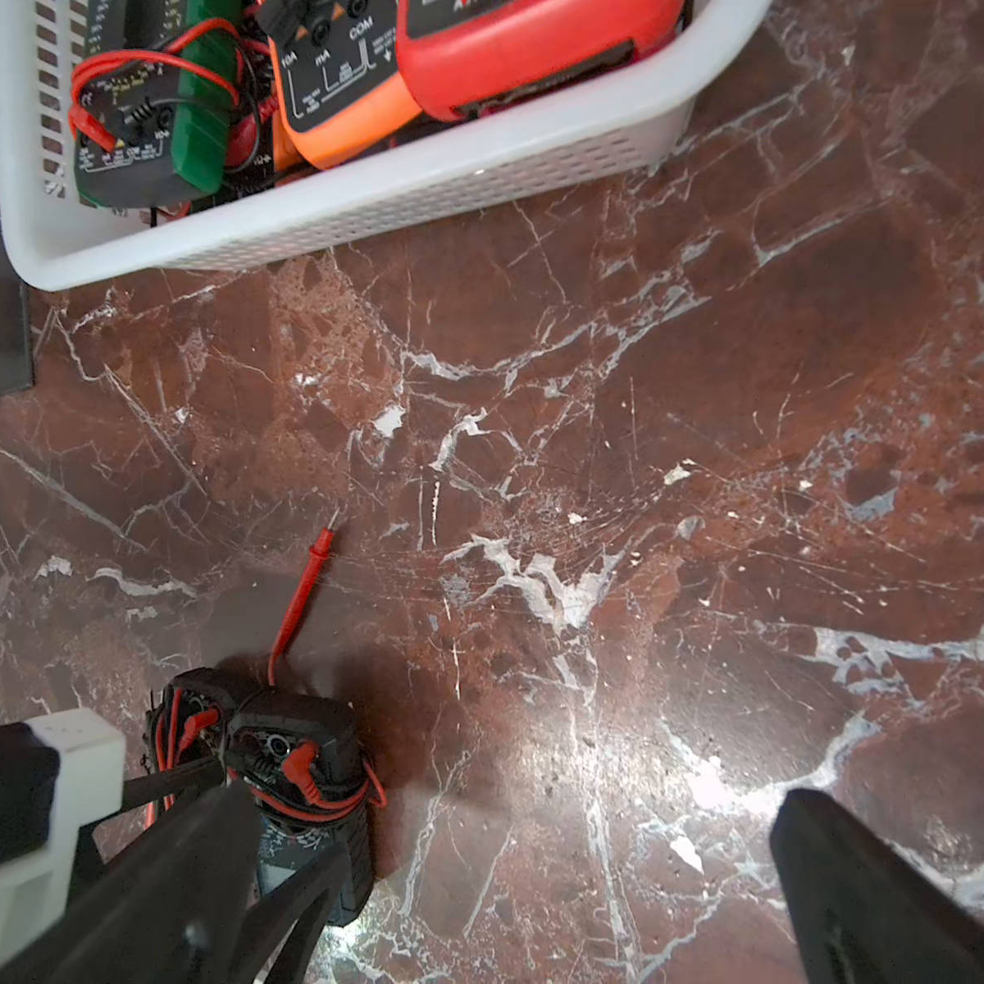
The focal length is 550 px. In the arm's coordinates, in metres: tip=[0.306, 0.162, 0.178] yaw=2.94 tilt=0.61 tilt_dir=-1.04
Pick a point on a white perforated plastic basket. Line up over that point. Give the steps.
White perforated plastic basket: pixel (603, 128)
Spot straight below the gripper: (671, 607)
Offset right in the picture ≈ -0.004 m
Offset up in the picture ≈ 0.144 m
Picture right, in the arm's axes = (cos(yaw), sin(yaw)) = (cos(2.94), sin(2.94)) = (-0.980, 0.200)
Picture up, in the arm's axes = (-sin(yaw), cos(yaw)) = (-0.200, -0.980)
Move = offset right · picture right + offset up · picture up = -0.004 · (-0.980, 0.200) + 0.144 · (-0.200, -0.980) = (-0.025, -0.142) m
New position = tip + move = (0.306, 0.162) + (-0.025, -0.142) = (0.281, 0.020) m
Distance to move = √((-0.025)² + (-0.142)²) = 0.144 m
Lined up to begin with (within 0.02 m)? 0.144 ≥ 0.02, so no
